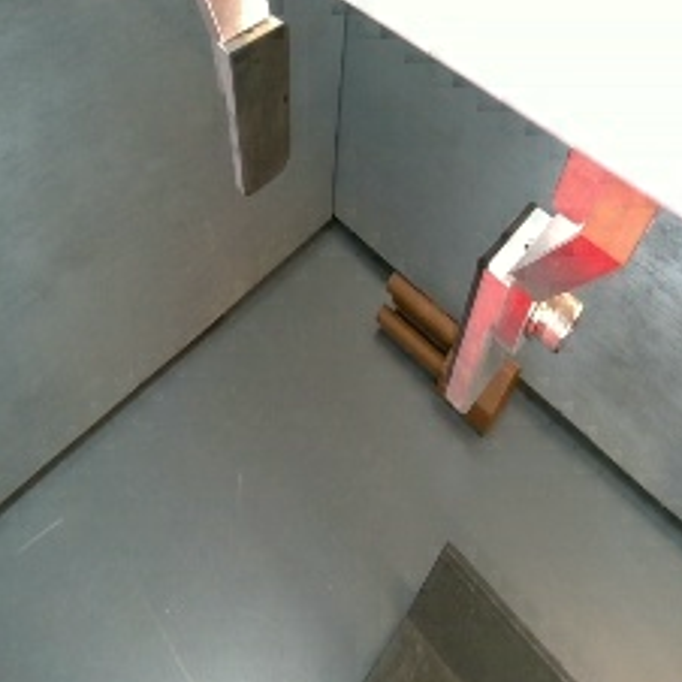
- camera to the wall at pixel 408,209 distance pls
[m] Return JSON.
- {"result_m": 0.379}
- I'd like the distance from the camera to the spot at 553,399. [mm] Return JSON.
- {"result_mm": 323}
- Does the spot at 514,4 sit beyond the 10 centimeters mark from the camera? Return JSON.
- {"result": false}
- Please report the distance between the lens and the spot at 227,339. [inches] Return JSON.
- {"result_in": 14.0}
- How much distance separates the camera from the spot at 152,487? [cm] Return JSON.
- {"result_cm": 29.8}
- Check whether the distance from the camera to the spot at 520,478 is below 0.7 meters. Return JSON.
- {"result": true}
